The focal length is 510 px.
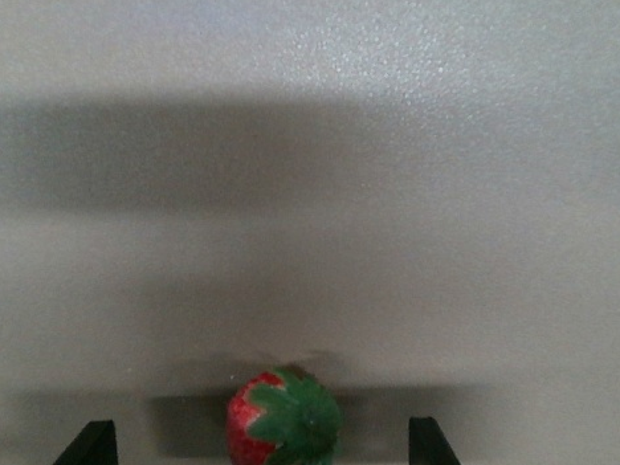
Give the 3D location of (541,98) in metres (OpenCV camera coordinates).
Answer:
(0.060, -0.035, 0.134)

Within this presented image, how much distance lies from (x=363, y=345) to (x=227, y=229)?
52mm

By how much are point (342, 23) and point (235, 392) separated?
0.110 meters

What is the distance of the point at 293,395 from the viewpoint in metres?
0.141

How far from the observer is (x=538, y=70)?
132 mm

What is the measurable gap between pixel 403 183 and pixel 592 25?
0.198ft

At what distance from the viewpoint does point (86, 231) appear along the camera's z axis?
0.140 meters

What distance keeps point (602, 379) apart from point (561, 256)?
4.3 centimetres

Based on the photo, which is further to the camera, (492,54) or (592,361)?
(592,361)

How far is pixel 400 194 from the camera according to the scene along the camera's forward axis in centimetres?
14.0

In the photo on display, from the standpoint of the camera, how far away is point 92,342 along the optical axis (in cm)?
14.8

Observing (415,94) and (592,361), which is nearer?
(415,94)

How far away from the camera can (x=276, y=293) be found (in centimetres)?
14.7

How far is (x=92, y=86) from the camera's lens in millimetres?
131

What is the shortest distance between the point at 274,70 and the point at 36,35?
61 millimetres

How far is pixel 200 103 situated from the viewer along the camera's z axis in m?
0.133

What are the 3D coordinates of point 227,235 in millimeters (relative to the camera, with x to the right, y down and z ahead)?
(-23, 1, 142)

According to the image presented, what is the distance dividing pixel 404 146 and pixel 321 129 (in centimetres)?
2.3

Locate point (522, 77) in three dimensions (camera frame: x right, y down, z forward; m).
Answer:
(0.054, -0.040, 0.133)

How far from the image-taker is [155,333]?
0.148 meters

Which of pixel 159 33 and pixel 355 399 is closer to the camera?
pixel 159 33
